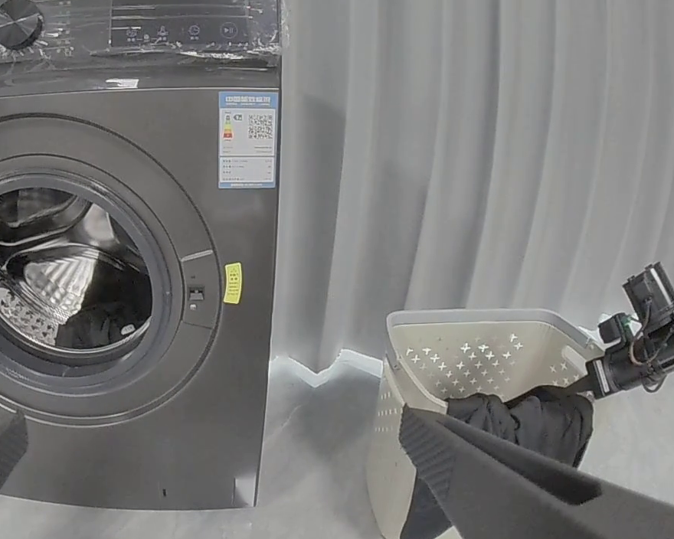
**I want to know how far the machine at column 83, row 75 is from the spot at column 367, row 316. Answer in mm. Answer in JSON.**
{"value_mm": 941}

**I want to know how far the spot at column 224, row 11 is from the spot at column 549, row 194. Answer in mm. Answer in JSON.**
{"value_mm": 1056}

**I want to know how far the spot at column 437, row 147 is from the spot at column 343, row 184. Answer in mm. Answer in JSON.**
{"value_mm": 248}

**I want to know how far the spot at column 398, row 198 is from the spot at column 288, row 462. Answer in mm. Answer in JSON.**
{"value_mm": 658}

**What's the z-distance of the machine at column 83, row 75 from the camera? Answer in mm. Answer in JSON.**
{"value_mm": 328}

